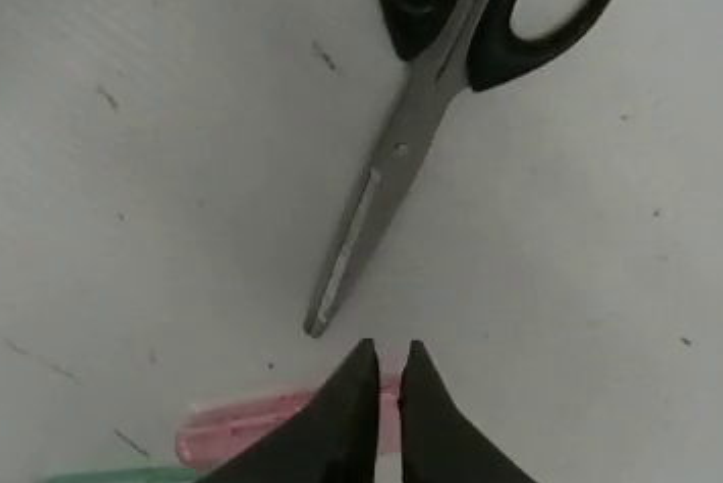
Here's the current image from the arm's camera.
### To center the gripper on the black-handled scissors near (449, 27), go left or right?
right

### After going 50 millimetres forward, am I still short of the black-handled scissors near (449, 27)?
yes

